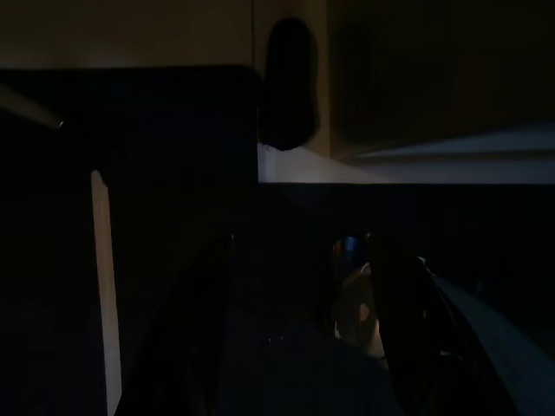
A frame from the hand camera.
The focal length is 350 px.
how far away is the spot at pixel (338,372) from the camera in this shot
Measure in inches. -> around 26.9 in
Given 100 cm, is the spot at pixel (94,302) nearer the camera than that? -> yes
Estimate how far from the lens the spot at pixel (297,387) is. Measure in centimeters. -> around 68.8 cm
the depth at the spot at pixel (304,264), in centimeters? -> around 65.6 cm
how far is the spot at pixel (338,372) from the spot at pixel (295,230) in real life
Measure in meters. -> around 0.291 m
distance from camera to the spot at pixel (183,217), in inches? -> around 25.3 in
